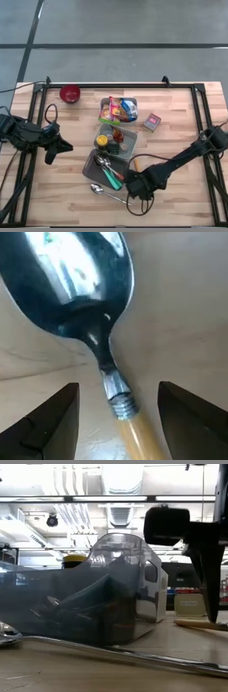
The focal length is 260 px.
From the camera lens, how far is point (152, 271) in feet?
0.344

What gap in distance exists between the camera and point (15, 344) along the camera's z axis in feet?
0.346

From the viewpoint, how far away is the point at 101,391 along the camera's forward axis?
0.122 m

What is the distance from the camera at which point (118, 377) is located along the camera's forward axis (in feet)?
0.378

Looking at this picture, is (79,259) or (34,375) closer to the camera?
(79,259)

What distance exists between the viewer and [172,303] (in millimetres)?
112

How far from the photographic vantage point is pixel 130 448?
0.437 feet

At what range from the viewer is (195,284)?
11.0 cm

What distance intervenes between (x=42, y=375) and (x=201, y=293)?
7.6 cm

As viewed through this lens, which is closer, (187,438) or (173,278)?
(187,438)

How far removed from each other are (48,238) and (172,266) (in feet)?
0.159

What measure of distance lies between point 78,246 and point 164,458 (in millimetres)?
112

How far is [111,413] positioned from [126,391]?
0.017 meters

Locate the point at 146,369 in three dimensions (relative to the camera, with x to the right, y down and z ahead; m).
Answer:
(0.015, 0.011, 0.122)

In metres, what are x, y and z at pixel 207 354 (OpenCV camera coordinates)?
(0.043, 0.004, 0.125)

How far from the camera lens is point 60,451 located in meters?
0.071

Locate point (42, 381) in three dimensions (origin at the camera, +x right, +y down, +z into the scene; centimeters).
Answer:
(-3.2, 1.6, 11.5)

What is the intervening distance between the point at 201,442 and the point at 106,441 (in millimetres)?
73

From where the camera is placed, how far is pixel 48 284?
9.4cm

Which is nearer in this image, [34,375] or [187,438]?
[187,438]
